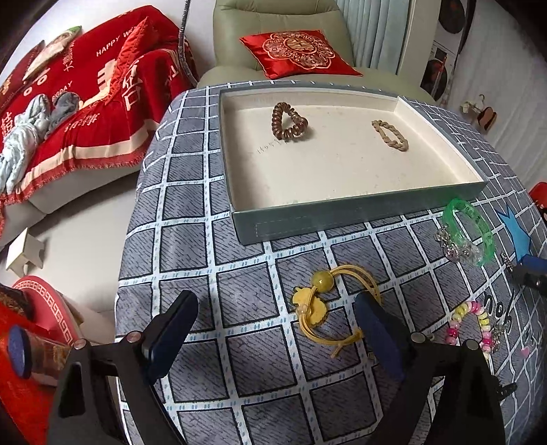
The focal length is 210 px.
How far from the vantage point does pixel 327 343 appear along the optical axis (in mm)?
103

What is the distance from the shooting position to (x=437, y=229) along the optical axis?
5.95 inches

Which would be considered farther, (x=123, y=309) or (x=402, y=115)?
(x=402, y=115)

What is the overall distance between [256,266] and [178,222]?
0.069 meters

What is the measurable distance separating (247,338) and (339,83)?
0.786m

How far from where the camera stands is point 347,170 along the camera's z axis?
183 millimetres

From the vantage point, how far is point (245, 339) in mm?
107

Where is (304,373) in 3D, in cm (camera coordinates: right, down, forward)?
(1.7, 8.2, 9.5)

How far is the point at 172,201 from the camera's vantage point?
0.160 metres

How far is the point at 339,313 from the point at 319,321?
1.4 cm

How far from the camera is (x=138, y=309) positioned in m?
0.108

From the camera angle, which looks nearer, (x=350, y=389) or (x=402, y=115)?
(x=350, y=389)

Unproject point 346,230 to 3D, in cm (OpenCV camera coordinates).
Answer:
(5.3, 0.6, 14.8)

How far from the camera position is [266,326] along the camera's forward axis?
11.2cm

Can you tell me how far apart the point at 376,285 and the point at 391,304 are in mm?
18

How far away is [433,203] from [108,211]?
3.930 feet

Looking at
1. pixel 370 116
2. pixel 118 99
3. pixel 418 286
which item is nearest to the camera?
pixel 418 286

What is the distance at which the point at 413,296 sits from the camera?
0.387 ft

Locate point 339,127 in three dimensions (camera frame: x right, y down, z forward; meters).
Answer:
(0.079, -0.116, 0.232)

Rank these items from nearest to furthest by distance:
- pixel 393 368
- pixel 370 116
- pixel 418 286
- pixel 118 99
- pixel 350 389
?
1. pixel 393 368
2. pixel 350 389
3. pixel 418 286
4. pixel 370 116
5. pixel 118 99

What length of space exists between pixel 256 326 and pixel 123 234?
0.946 metres

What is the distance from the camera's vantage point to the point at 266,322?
0.113 meters

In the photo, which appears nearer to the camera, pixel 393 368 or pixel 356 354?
pixel 393 368
